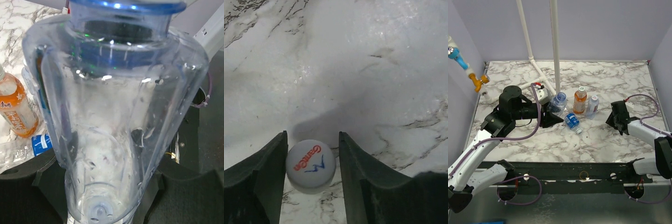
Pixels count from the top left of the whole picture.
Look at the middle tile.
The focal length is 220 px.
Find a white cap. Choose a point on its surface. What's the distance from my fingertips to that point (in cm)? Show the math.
Where the fingertips would meet: at (312, 138), depth: about 14.9 cm
White cap: at (311, 163), depth: about 13.1 cm
Forward = object depth - fingertip depth = 13.1 - 14.9 = -1.8 cm
Right of the fingertips: about 0.0 cm
Down from the fingertips: about 1.3 cm
Distance = sqrt(forward^2 + right^2 + down^2) = sqrt((-1.8)^2 + 0.0^2 + 1.3^2) = 2.2 cm
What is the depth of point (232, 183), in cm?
6.9
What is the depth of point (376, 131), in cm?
14.8
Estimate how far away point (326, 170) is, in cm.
13.0
